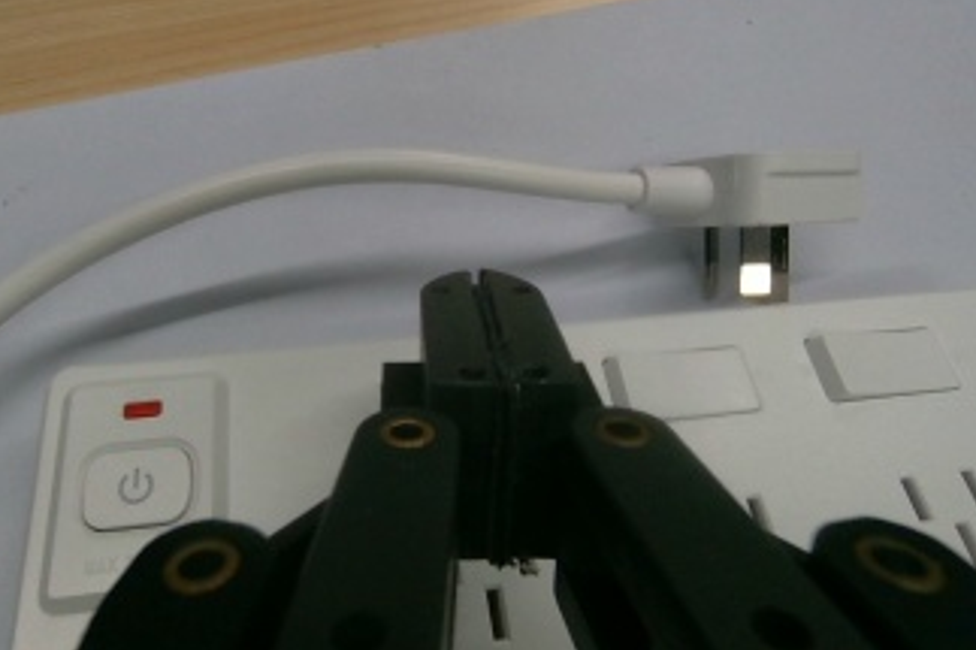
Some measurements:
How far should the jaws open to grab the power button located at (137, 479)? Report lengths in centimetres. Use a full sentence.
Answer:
The real width of the power button located at (137, 479) is roughly 1.8 cm.
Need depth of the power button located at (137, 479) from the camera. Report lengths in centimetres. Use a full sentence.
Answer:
The camera sees the power button located at (137, 479) at a depth of 11.2 cm.
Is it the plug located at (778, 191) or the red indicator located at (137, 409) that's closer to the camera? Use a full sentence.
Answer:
Of the plug located at (778, 191) and the red indicator located at (137, 409), the camera is closer to the red indicator.
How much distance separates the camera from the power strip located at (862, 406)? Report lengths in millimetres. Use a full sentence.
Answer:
Measured from the camera, the power strip located at (862, 406) is 130 mm away.
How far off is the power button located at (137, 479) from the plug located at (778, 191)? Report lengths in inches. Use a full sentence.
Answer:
The real-world distance between the plug located at (778, 191) and the power button located at (137, 479) is approximately 5.6 in.
